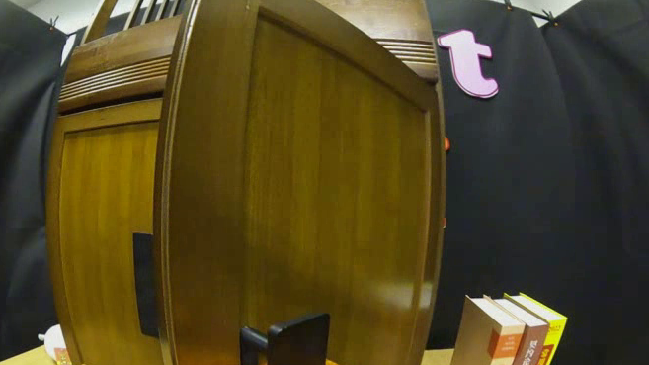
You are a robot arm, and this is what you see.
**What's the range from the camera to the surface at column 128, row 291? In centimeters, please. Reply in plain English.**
Its depth is about 36.7 cm.

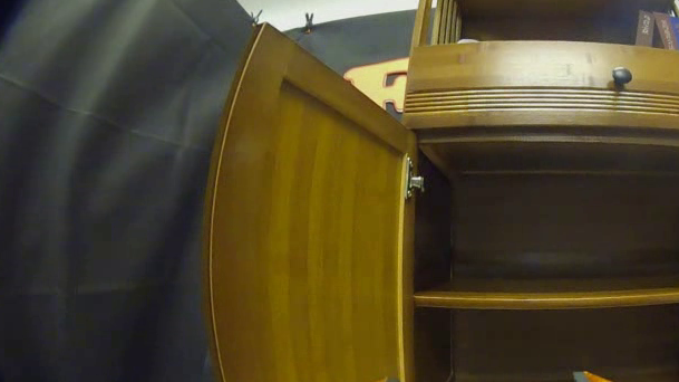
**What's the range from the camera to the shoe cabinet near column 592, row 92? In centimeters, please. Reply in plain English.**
Its depth is about 35.0 cm.

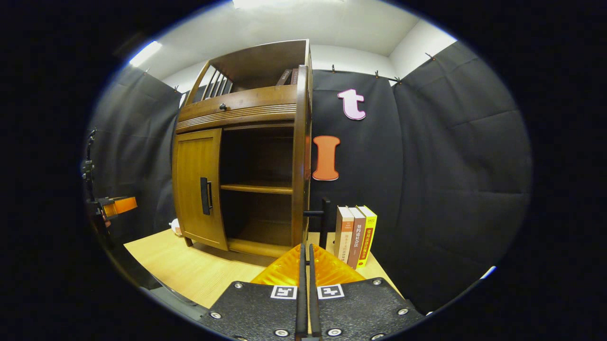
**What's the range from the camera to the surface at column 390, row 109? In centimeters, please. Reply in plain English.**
Its depth is about 93.3 cm.

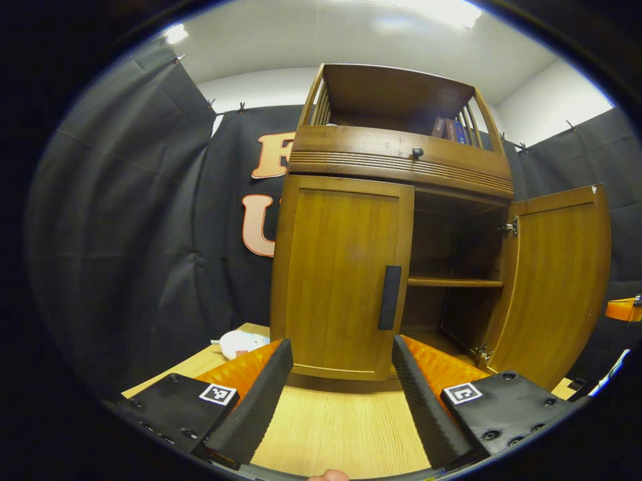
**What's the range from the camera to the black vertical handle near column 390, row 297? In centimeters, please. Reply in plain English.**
Its depth is about 38.3 cm.

